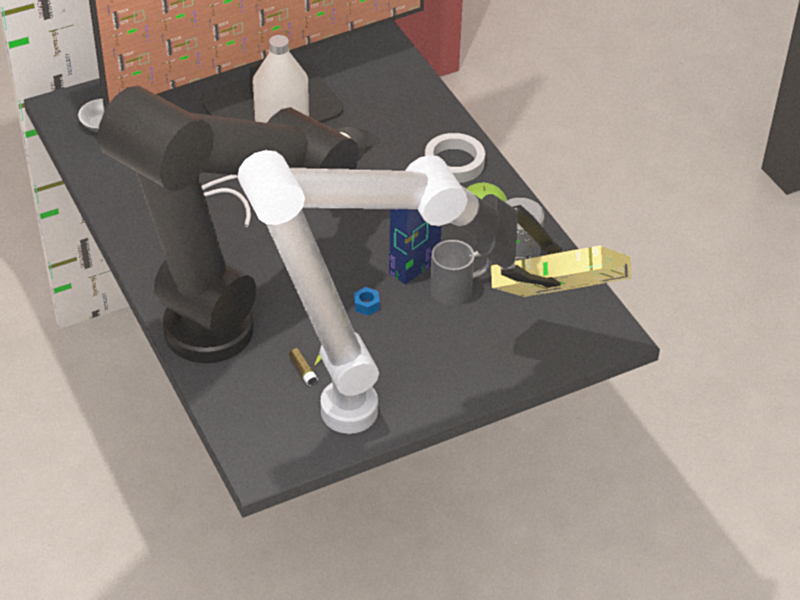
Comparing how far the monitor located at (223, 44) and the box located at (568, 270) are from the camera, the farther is the monitor.
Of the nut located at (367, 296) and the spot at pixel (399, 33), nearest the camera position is the nut located at (367, 296).
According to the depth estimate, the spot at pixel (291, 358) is 2.62 m from the camera.
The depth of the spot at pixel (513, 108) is 4.00 m.
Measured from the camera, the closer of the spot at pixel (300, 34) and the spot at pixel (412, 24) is the spot at pixel (300, 34).
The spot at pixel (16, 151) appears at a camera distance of 3.87 m.
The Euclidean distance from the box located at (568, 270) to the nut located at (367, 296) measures 0.39 m.
